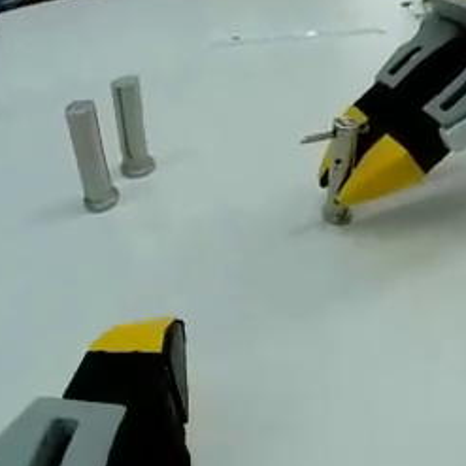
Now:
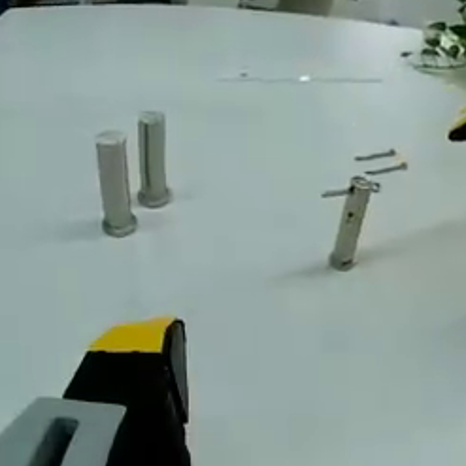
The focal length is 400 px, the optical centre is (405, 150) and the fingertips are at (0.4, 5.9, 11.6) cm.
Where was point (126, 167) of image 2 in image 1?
[100, 136]
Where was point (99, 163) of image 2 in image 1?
[71, 135]
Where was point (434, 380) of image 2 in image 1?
[441, 341]
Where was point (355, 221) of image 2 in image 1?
[344, 168]
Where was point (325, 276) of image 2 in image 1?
[320, 231]
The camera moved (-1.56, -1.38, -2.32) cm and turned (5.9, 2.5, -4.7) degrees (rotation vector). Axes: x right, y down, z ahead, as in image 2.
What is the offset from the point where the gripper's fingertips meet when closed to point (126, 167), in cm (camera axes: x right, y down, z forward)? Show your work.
Match in image 1: (100, 136)
Lens distortion: too large to triangulate
Estimated depth ≈ 19.8 cm
Right of the camera ≈ -16.8 cm
Down from the camera ≈ 1.0 cm
From the fingertips = (right, down, depth) − fingertips = (-16.8, 1.0, 19.8) − (0.4, 5.9, 11.6) = (-17.2, -4.9, 8.2) cm
Is that point where the fingertips would close? no
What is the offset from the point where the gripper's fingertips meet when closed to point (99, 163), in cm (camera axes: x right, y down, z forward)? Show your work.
Match in image 1: (71, 135)
Lens distortion: too large to triangulate
Estimated depth ≈ 18.3 cm
Right of the camera ≈ -17.9 cm
Down from the camera ≈ 0.7 cm
From the fingertips = (right, down, depth) − fingertips = (-17.9, 0.7, 18.3) − (0.4, 5.9, 11.6) = (-18.3, -5.2, 6.7) cm
Is that point where the fingertips would close? no
